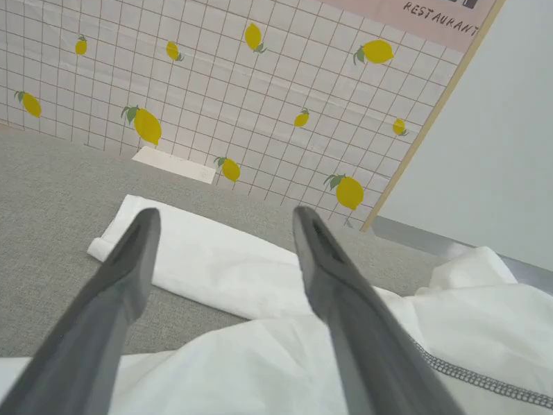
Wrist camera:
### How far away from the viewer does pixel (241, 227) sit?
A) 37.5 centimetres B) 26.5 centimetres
A)

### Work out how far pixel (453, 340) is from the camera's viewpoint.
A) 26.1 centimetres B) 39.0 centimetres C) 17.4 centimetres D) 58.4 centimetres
A)

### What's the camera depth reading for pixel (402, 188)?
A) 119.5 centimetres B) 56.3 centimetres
A)

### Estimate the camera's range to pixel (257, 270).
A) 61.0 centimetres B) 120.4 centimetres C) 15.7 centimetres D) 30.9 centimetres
D)

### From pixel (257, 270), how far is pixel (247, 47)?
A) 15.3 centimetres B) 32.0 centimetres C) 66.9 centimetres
C)

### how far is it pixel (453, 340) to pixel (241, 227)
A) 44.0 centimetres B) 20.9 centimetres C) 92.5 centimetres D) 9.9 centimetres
B)

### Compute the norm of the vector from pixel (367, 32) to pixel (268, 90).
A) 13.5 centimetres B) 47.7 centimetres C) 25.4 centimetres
C)

